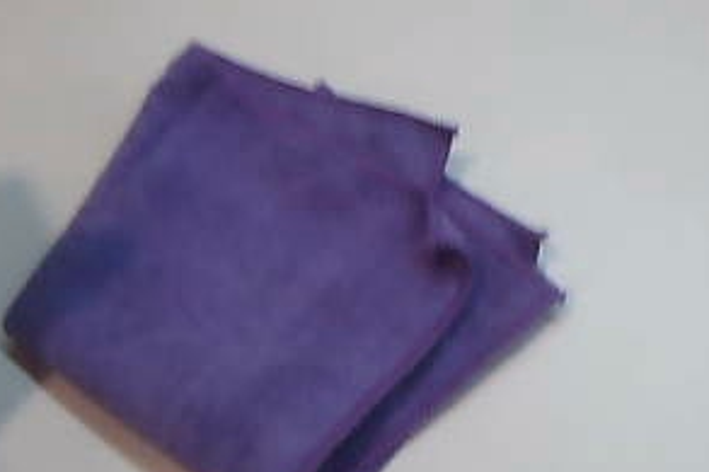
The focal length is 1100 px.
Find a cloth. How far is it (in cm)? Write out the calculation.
Position in the image: (279, 284)
Edge pixels: (180, 466), (411, 114)
Apparent span = √((411 - 180)² + (466 - 114)²) = 421 px
Real span ≈ 16.1 cm
Depth = focal length · real span / apparent span = 1100 · 16.1 / 421 = 42.1 cm
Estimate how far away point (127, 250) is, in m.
0.43
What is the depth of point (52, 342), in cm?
41.8
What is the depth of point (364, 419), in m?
0.38
